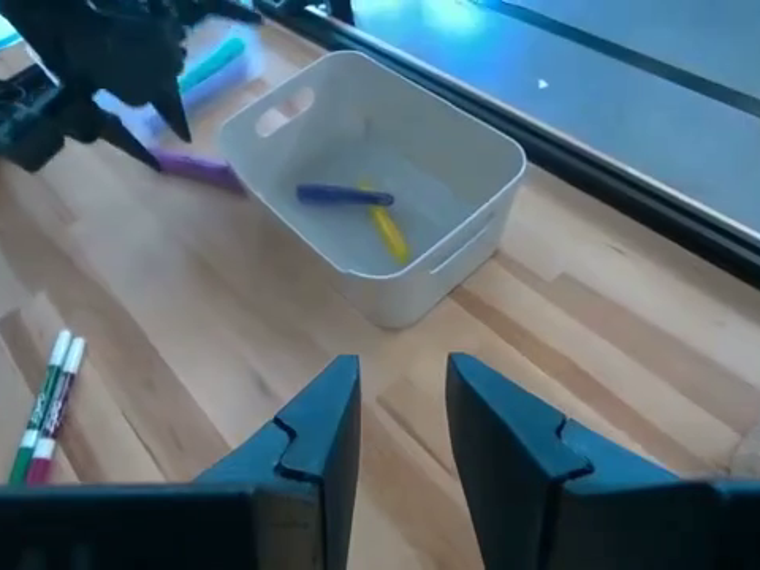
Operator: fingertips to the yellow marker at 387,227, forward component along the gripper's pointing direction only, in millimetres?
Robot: Looks like 290 millimetres.
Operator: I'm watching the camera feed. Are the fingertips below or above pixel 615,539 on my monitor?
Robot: The fingertips appear above pixel 615,539 in the image.
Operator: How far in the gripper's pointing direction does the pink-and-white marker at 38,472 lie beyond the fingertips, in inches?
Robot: Something like 6.8 inches.
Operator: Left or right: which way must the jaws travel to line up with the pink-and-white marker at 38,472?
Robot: Left, judging by the image.
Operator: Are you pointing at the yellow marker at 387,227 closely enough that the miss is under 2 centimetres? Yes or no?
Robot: No
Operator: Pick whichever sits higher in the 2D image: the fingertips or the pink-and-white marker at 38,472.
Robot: In the 2D image, the fingertips appear higher than the pink-and-white marker at 38,472.
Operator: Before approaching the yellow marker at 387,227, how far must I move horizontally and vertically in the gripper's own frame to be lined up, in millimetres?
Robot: It's 10 millimetres to the right and 42 millimetres down.
